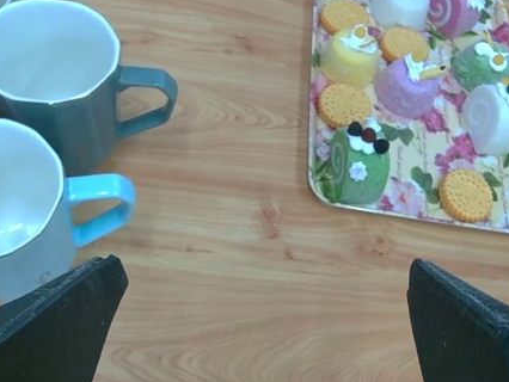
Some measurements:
Operator: Relative to the purple cake seen at [408, 81], is a leftward gripper move in the camera view a move away from or toward it?
Robot: away from
Operator: From the camera's view, if the gripper moved a little rightward, would the space between it and the yellow cake seen at [350, 54] get smaller or larger?
Robot: smaller
Operator: If the purple cake seen at [408, 81] is the target, is a rightward correction in the camera view the wrong move?
Robot: no
